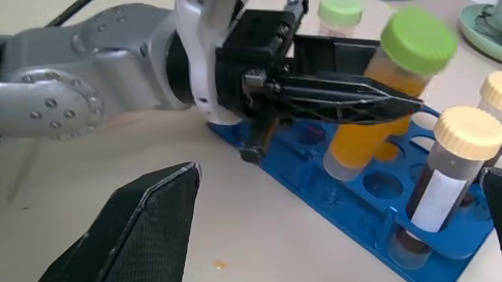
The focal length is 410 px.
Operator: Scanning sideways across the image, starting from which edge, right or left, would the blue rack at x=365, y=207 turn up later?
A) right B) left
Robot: B) left
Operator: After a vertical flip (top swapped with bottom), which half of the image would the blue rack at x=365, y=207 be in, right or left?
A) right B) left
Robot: A) right
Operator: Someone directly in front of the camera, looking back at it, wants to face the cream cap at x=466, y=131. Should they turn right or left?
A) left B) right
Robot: A) left
